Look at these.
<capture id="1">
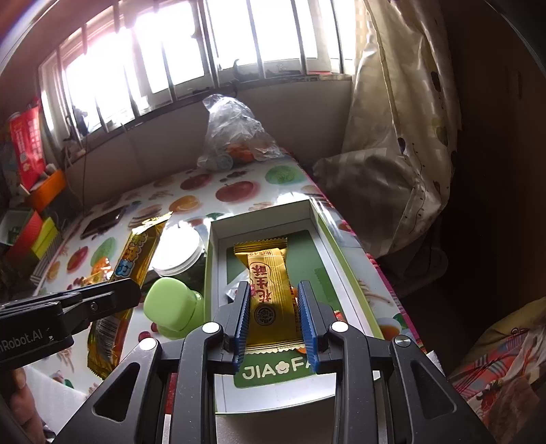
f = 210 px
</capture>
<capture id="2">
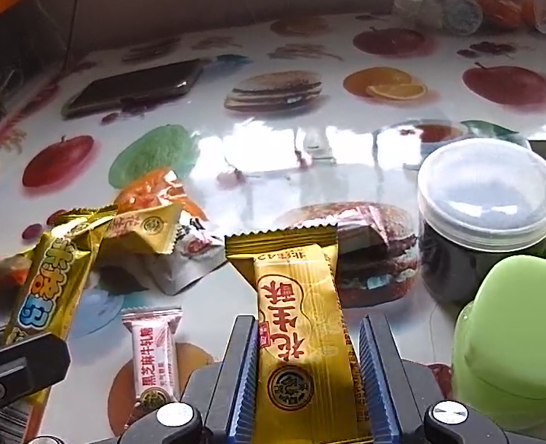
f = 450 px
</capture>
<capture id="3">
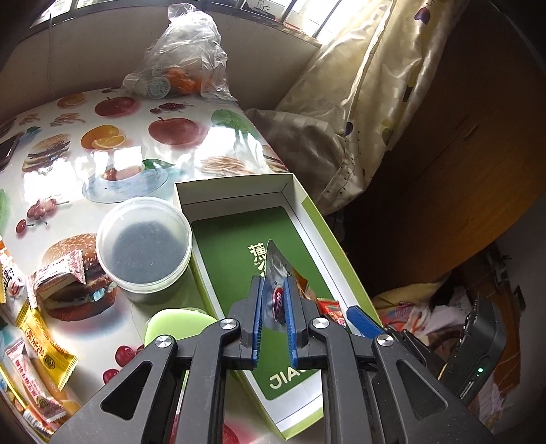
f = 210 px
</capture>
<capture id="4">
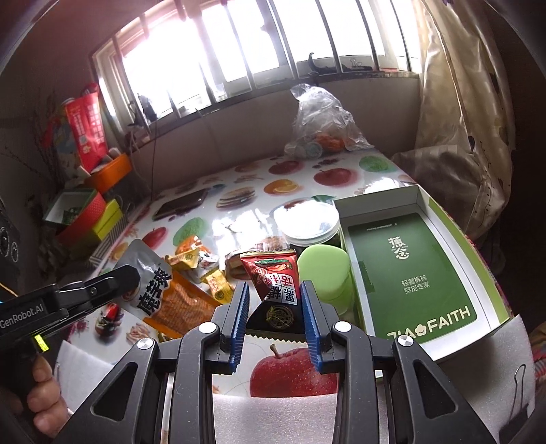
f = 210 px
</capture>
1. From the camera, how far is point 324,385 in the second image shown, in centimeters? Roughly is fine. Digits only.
11
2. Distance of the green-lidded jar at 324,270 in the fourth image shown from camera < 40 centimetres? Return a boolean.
True
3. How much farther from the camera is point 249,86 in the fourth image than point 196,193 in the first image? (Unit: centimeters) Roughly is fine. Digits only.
9
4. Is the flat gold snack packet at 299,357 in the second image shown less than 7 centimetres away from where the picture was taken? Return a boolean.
False
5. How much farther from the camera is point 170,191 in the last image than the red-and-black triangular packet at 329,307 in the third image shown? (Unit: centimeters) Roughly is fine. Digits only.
47
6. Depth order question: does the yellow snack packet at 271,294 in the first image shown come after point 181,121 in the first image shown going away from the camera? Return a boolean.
False
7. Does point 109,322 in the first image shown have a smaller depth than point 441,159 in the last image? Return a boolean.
True
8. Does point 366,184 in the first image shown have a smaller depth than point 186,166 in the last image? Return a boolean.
True
